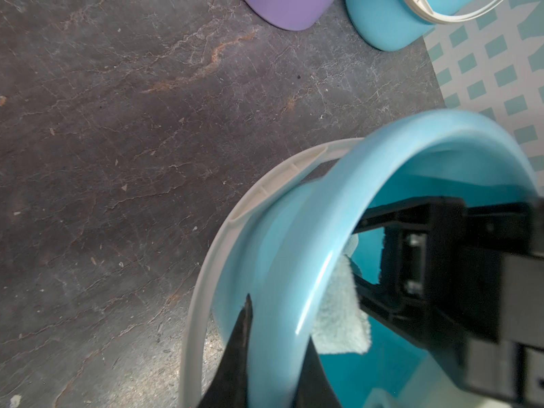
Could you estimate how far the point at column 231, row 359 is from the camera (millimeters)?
Approximately 64 mm.
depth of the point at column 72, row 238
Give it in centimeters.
Approximately 19.7 cm.
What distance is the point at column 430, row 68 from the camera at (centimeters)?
Approximately 52.5 cm.
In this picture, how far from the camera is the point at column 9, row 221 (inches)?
Approximately 7.1 in.
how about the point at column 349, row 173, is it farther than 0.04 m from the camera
Yes.
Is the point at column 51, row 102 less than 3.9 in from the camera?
No.
